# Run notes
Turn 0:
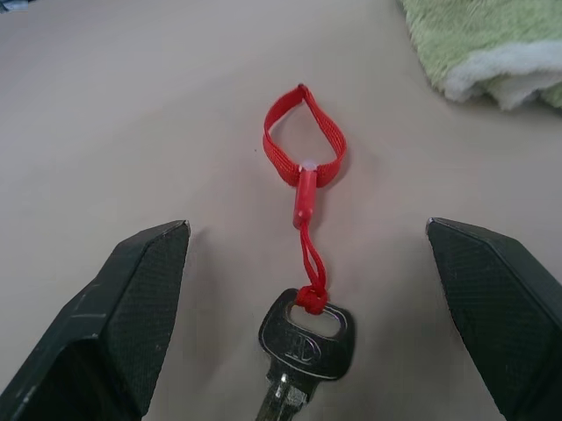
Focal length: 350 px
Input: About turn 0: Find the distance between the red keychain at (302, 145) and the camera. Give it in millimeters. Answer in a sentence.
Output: I'd say 131 millimetres.
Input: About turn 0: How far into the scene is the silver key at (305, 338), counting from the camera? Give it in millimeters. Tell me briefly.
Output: Roughly 92 millimetres.
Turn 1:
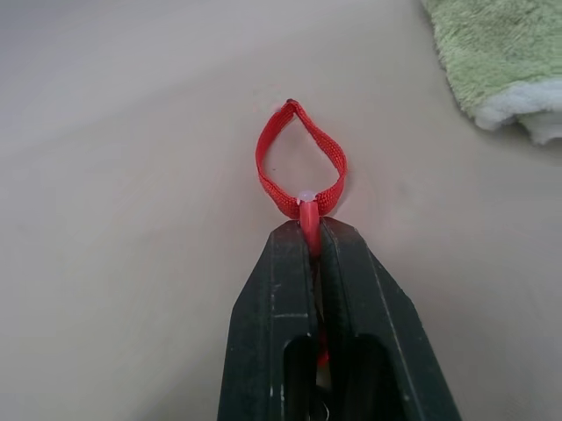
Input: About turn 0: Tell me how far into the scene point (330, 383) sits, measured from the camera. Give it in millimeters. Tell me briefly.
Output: 87 millimetres.
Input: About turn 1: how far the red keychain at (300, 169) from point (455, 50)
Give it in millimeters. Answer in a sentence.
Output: It comes to 74 millimetres.
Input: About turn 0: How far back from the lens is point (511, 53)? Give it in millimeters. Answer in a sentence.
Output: Point (511, 53) sits about 111 millimetres away.
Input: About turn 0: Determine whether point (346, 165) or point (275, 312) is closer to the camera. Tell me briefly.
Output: Looks like point (275, 312).
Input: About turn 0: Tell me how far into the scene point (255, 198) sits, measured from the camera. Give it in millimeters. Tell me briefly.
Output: Depth: 121 millimetres.
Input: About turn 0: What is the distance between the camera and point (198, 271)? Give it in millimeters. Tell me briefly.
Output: Estimated at 108 millimetres.
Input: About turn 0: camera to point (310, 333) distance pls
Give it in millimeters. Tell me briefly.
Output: Looks like 93 millimetres.
